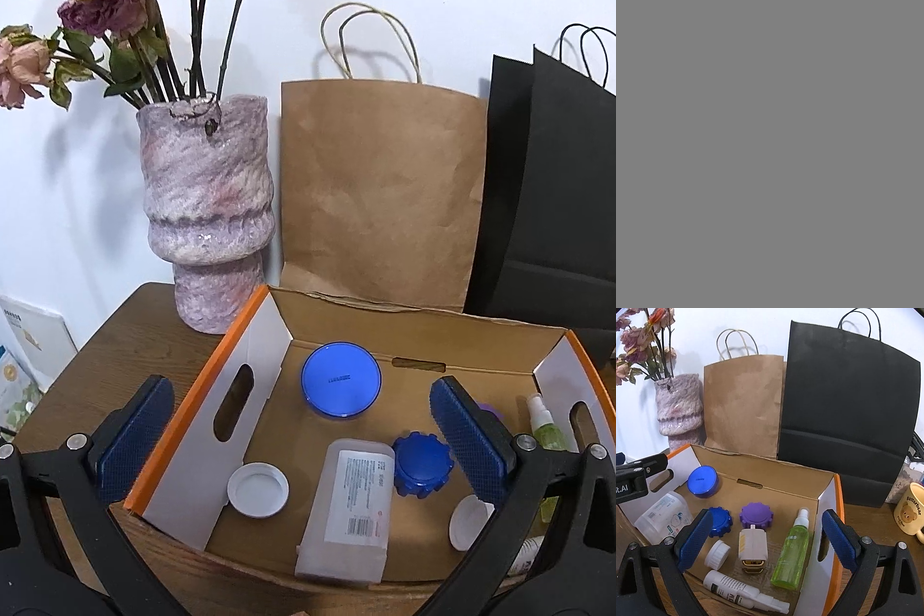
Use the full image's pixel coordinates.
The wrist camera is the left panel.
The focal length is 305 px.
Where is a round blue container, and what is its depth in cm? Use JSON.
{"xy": [342, 379], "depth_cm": 23.3}
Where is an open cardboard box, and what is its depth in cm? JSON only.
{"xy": [421, 321], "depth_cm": 26.1}
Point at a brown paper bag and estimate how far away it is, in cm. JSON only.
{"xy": [382, 193], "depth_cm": 25.9}
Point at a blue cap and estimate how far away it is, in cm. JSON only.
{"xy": [421, 463], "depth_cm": 17.7}
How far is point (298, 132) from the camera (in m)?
0.27
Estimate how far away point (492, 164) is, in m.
0.23
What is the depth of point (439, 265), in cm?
27.2
